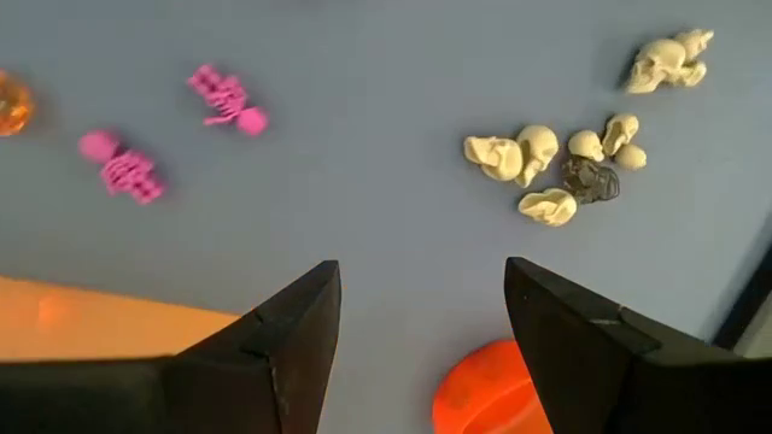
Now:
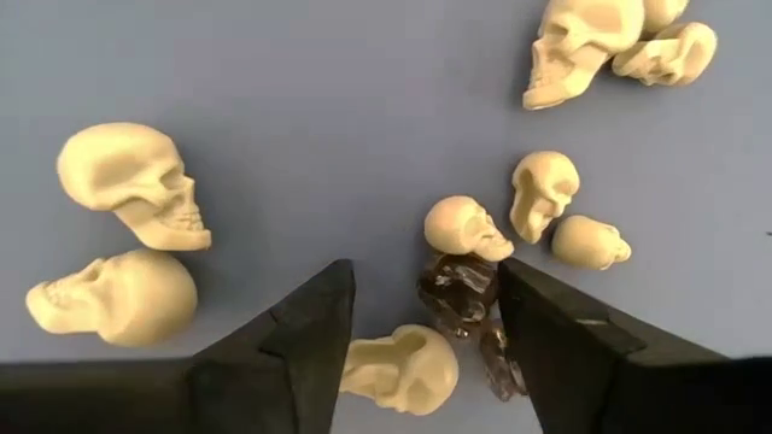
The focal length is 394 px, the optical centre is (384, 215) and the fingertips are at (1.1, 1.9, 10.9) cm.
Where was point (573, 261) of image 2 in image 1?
[625, 165]
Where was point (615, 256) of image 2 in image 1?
[644, 164]
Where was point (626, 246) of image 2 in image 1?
[647, 160]
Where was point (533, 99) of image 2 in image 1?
[632, 90]
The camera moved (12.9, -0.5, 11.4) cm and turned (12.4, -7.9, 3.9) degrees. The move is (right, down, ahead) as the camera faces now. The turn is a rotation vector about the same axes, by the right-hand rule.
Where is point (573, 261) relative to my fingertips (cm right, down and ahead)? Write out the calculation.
Same point in image 1: (625, 165)
Lens distortion: small
Corrected for the turn = (625, 165) rotated by (-12.4, 7.9, -3.9) degrees = (703, 230)
Shift in x = 703 - 573 = 130 px
Pixels from centre = 703 - 384 = 319 px
Depth = (focal length · move right - pixels from centre · move ahead) / shift = (394 · 12.9 - 319 · 11.4) / 130 = (5082.6 - 3636.6) / 130 = 1446 / 130 = 11.1 cm
Right of the camera = (x - centre x) · depth / focal length = (573 - 384) · 11.1 / 394 = 5.3 cm
Down from the camera = (y - centre y) · depth / focal length = (261 - 215) · 11.1 / 394 = 1.3 cm
From the fingertips = (right, down, depth) - fingertips = (5.3, 1.3, 11.1) - (1.1, 1.9, 10.9) = (4.2, -0.6, 0.2) cm
Between the fingers? maybe
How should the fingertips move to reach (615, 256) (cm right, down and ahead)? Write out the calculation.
Same point in image 1: (644, 164)
Lens distortion: small
Corrected for the turn = (644, 164) rotated by (-12.4, 7.9, -3.9) degrees = (725, 228)
Shift in x = 725 - 615 = 110 px
Pixels from centre = 725 - 384 = 341 px
Depth = (focal length · move right - pixels from centre · move ahead) / shift = (394 · 12.9 - 341 · 11.4) / 110 = (5082.6 - 3887.4) / 110 = 1195.2 / 110 = 10.9 cm
Right of the camera = (x - centre x) · depth / focal length = (615 - 384) · 10.9 / 394 = 6.4 cm
Down from the camera = (y - centre y) · depth / focal length = (256 - 215) · 10.9 / 394 = 1.1 cm
From the fingertips = (right, down, depth) - fingertips = (6.4, 1.1, 10.9) - (1.1, 1.9, 10.9) = (5.3, -0.8, 0.0) cm
Between the fingers? no
